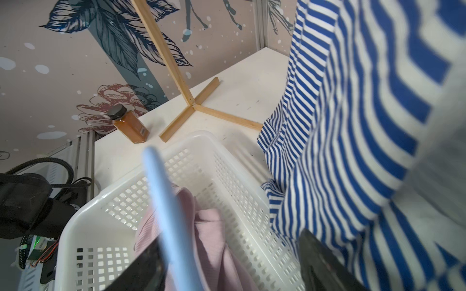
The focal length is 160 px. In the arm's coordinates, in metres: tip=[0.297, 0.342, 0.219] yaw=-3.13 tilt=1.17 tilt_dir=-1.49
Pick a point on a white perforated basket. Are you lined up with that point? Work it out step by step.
White perforated basket: pixel (96, 253)
Where the gripper would land if lowered vertically: (256, 270)
Error right in the picture ~ -0.222 m
Error up in the picture ~ 0.015 m
Picture right, in the arm's axes = (cos(yaw), sin(yaw)) = (cos(-3.13), sin(-3.13)) = (-1.000, -0.012)
Picture up, in the arm's axes = (-sin(yaw), cos(yaw)) = (0.012, -1.000)
Move = error right * picture right + error up * picture up = -0.222 * (-1.000, -0.012) + 0.015 * (0.012, -1.000) = (0.222, -0.012) m
Goal = tip + move = (0.297, 0.342) + (0.222, -0.012) = (0.519, 0.330) m
Distance to move = sqrt(0.222**2 + (-0.012)**2) = 0.222 m
Lined up (within 0.02 m)? 0.222 >= 0.02, so no
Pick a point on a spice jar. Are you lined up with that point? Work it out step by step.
Spice jar: pixel (127, 122)
Where the gripper would land if lowered vertically: (256, 270)
Error right in the picture ~ -0.308 m
Error up in the picture ~ 0.288 m
Picture right, in the arm's axes = (cos(yaw), sin(yaw)) = (cos(-3.13), sin(-3.13)) = (-1.000, -0.012)
Picture up, in the arm's axes = (-sin(yaw), cos(yaw)) = (0.012, -1.000)
Move = error right * picture right + error up * picture up = -0.308 * (-1.000, -0.012) + 0.288 * (0.012, -1.000) = (0.311, -0.284) m
Goal = tip + move = (0.297, 0.342) + (0.311, -0.284) = (0.608, 0.058) m
Distance to move = sqrt(0.311**2 + (-0.284)**2) = 0.421 m
Lined up (within 0.02 m)? 0.421 >= 0.02, so no
